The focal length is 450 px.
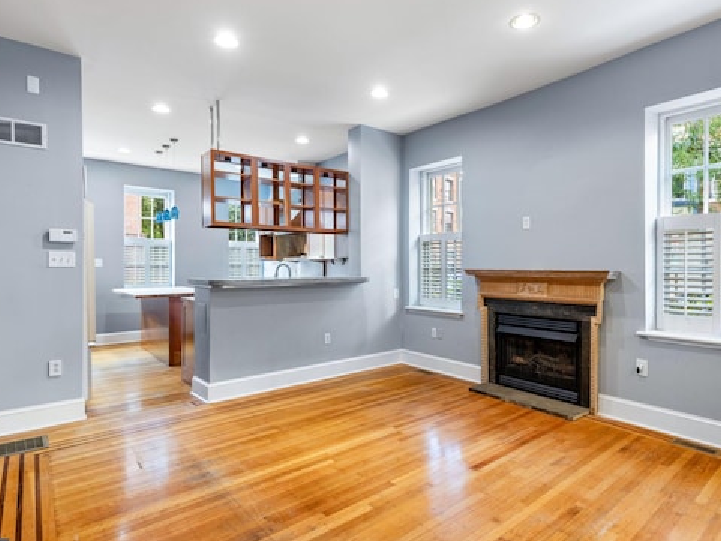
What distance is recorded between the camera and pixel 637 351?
10.6 feet

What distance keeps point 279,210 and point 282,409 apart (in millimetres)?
2086

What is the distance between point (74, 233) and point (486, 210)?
140 inches

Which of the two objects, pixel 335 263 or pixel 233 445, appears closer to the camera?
pixel 233 445

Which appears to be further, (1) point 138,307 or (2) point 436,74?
(1) point 138,307

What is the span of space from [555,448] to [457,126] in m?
3.25

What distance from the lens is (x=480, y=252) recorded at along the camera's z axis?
448 cm

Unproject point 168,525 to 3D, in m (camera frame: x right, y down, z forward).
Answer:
(-0.88, 1.17, 2.17)

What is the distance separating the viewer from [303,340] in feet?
15.2

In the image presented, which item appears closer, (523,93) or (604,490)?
(604,490)

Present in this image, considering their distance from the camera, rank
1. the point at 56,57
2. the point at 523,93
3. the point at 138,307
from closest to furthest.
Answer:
the point at 56,57, the point at 523,93, the point at 138,307

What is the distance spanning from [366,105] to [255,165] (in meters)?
1.27

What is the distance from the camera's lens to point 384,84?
152 inches

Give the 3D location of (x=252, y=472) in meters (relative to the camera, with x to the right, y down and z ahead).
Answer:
(-0.62, 1.17, 2.68)

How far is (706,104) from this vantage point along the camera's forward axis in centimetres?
294

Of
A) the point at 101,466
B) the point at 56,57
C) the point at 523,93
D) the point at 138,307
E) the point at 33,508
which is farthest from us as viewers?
the point at 138,307

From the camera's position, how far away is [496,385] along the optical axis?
4.20 meters

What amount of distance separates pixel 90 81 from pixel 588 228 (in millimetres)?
4385

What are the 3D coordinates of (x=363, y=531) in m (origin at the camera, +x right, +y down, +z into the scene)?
(0.02, 1.18, 2.08)

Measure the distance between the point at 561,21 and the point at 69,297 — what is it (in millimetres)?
4010

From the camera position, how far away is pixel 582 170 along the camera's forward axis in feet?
11.7

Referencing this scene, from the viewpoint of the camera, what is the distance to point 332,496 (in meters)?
2.39

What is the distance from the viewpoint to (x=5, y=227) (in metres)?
3.25
